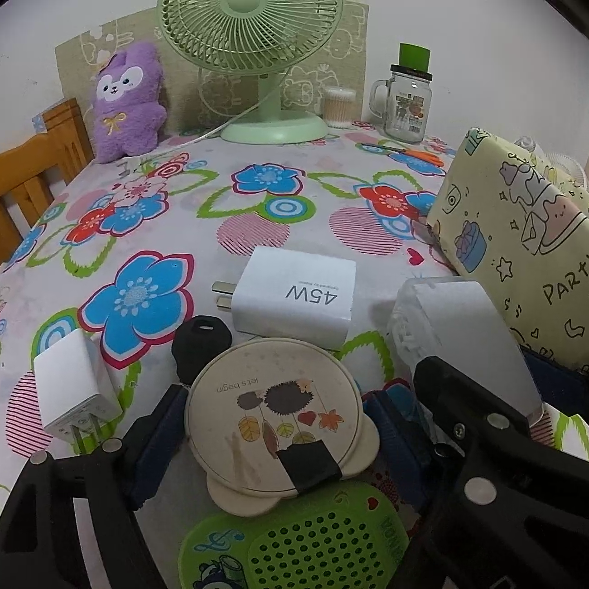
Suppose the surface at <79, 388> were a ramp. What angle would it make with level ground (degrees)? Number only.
2
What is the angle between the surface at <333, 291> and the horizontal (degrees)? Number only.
1
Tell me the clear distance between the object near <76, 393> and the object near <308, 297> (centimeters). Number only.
6.8
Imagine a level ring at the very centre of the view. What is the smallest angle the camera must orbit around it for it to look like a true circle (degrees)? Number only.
42
